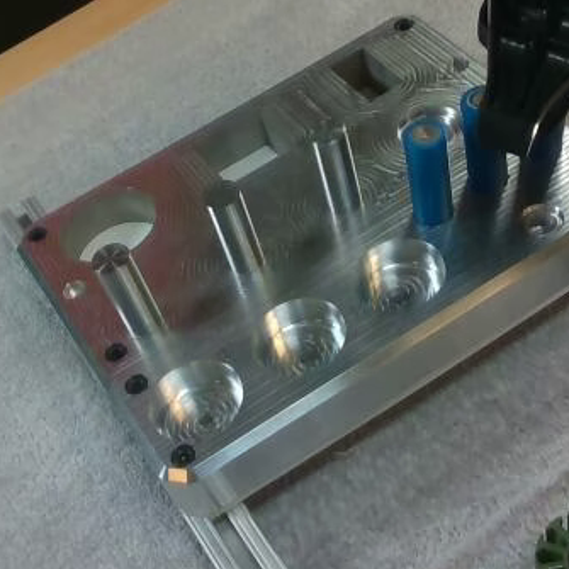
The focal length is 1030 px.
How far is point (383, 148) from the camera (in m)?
0.485
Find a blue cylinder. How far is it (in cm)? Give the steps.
Pixel: (425, 135)
Opposite edges: (422, 119), (438, 225)
Size in the image = sqrt((438 - 422)**2 + (225 - 119)**2) = 107 px
True size ~ 4.7 cm
Depth = focal length * true size / size in the image = 1030 * 4.7 / 107 = 45.2 cm
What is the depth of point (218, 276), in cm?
45.7
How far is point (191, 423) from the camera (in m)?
0.416
